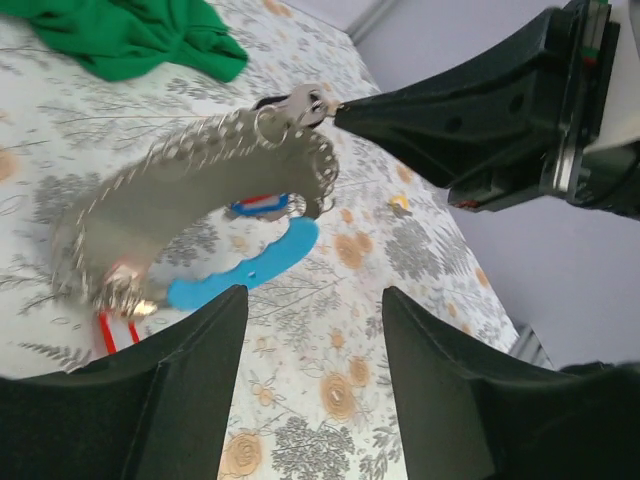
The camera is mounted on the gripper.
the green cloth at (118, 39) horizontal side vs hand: Left
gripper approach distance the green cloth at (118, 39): 253 millimeters
